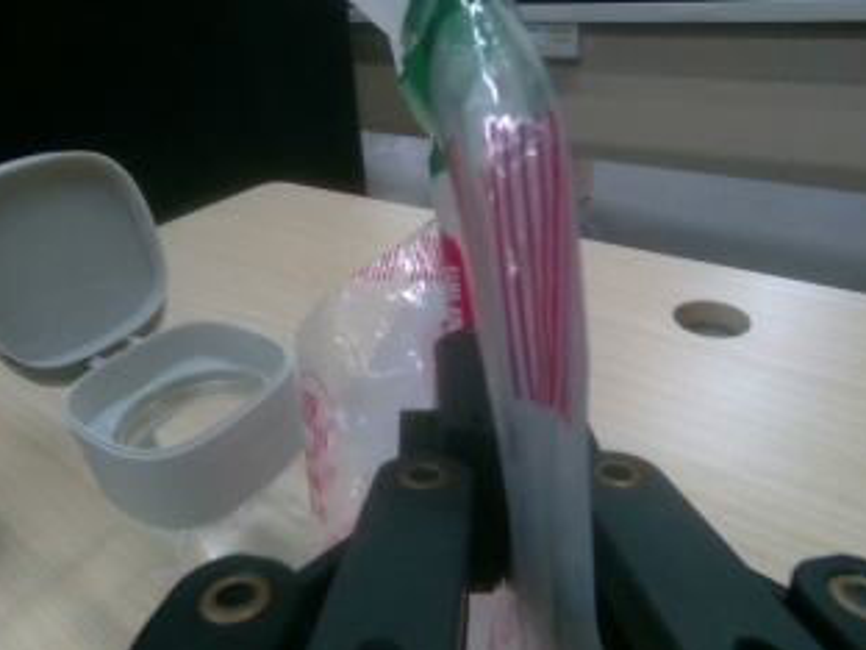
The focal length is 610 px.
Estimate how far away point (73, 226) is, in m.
0.23
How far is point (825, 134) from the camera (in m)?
1.39
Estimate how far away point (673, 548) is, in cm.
6.1
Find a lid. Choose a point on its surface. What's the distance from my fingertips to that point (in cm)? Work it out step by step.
Where the fingertips would meet: pixel (473, 368), depth ≈ 11.2 cm
Lid: pixel (45, 248), depth ≈ 22.2 cm
Ahead = object depth - fingertip depth = 22.2 - 11.2 = 11.0 cm
Right of the fingertips ≈ -15.0 cm
Down from the fingertips ≈ -3.8 cm
Total distance = √(ahead² + right² + down²) = √(11.0² + (-15.0)² + (-3.8)²) = 19.0 cm
